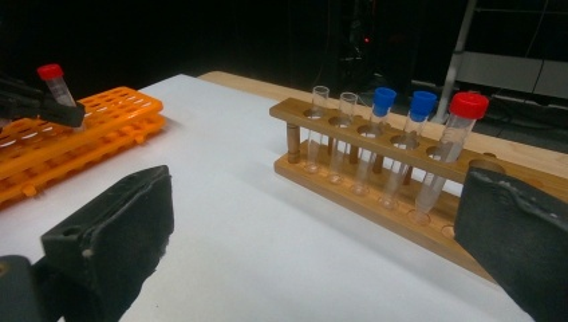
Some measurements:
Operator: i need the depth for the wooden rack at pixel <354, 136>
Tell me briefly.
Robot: Depth: 25.1 centimetres.
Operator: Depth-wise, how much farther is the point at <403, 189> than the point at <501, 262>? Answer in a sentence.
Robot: The point at <403, 189> is farther by 22.2 centimetres.
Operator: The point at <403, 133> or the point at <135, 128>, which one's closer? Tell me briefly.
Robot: The point at <403, 133>, by the look of it.
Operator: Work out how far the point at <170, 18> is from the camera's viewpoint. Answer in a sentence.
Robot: I'd say 125.5 centimetres.
